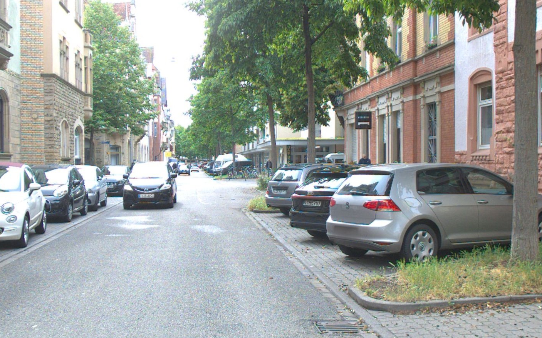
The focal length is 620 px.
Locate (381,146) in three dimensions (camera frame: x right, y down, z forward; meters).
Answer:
(5.02, -0.99, 28.38)

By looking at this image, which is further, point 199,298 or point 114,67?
point 114,67

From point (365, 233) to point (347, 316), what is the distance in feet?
8.57

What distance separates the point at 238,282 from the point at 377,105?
70.2 feet

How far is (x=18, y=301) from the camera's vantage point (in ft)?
22.4

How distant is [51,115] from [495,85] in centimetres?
1980

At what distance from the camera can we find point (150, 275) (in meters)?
8.66

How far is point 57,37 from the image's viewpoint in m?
29.7

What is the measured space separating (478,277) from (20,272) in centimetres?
612

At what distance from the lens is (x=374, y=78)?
28974mm

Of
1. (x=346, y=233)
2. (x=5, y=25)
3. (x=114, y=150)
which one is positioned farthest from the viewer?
(x=114, y=150)

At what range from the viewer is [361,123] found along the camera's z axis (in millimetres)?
29037

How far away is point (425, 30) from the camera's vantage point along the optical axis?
23.2 m

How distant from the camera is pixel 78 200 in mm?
17101

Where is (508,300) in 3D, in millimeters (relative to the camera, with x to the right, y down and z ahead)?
(2516, 1331, 6704)

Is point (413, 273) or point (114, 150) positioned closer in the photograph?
point (413, 273)

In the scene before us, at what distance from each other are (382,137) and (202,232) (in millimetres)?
15946

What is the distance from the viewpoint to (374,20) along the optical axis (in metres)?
10.00

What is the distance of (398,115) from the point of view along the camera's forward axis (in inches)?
1032

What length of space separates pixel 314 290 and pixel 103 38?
4496 cm

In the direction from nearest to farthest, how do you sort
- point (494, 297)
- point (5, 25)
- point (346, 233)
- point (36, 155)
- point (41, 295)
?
1. point (494, 297)
2. point (41, 295)
3. point (346, 233)
4. point (5, 25)
5. point (36, 155)

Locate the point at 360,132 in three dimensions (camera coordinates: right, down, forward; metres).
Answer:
(4.53, -1.78, 31.79)

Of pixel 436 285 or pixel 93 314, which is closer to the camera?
pixel 93 314
